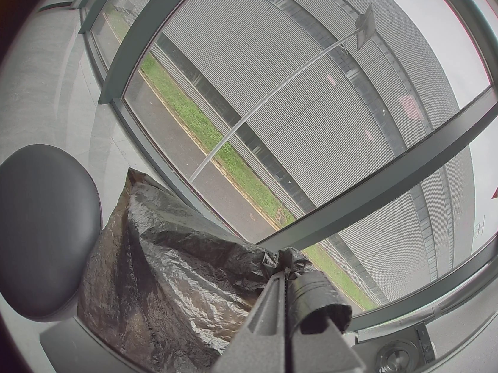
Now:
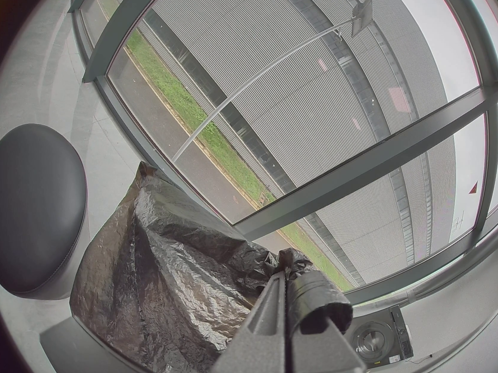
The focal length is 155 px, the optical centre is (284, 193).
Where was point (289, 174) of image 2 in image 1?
[306, 190]
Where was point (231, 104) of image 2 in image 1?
[245, 124]
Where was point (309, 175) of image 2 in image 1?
[327, 192]
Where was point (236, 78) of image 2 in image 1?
[249, 99]
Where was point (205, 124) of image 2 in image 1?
[221, 144]
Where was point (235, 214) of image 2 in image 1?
[254, 234]
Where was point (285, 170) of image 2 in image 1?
[301, 187]
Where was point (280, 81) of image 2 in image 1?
[292, 99]
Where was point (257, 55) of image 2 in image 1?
[268, 75]
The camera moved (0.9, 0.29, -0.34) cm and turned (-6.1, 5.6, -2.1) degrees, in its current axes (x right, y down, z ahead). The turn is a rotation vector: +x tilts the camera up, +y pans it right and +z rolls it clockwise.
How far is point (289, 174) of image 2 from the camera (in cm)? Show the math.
Match in image 1: (306, 190)
Lens distortion: small
With the camera's turn undone = (306, 190) rotated by (6.1, -5.6, 2.1) degrees = (291, 174)
Parallax in x = 291 - 289 = 2 px, too small to triangulate
Estimated depth ≈ 79.1 cm
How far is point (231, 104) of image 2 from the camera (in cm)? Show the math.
Match in image 1: (245, 124)
Lens distortion: too large to triangulate
Estimated depth ≈ 63.5 cm
